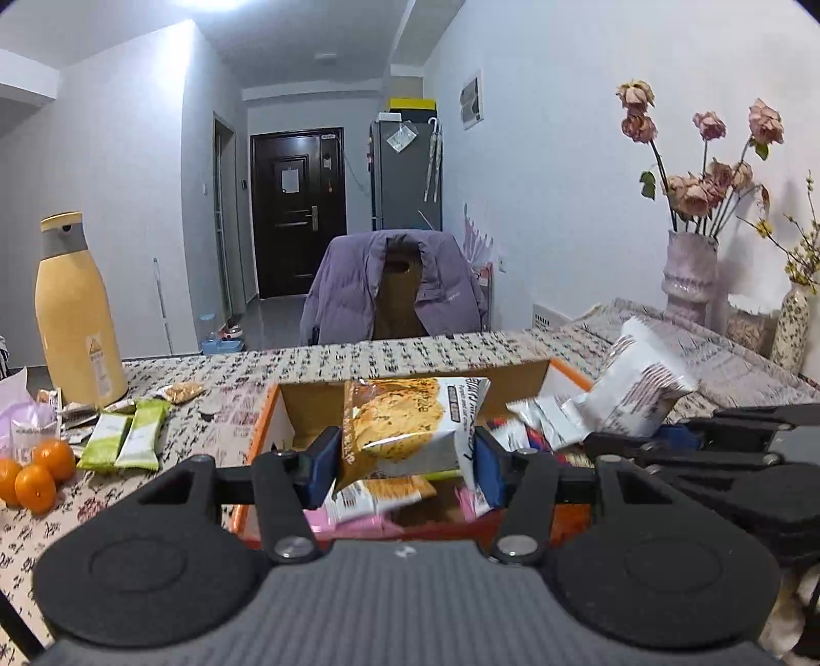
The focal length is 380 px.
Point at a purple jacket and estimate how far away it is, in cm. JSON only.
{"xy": [451, 304], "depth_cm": 125.4}
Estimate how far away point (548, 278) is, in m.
1.536
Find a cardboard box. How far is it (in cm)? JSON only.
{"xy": [297, 412], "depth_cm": 40.6}
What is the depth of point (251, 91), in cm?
352.5
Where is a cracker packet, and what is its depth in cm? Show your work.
Location: (403, 426)
Opposite edges: (343, 435), (473, 432)
Size in the image = sqrt((473 - 343)^2 + (435 - 432)^2) = 130 px
True size ≈ 4.7 cm
Distance from the camera = focal length * true size / size in the image = 380 * 4.7 / 130 = 13.7 cm
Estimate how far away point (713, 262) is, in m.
0.606
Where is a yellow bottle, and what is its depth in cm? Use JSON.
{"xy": [83, 361], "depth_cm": 41.9}
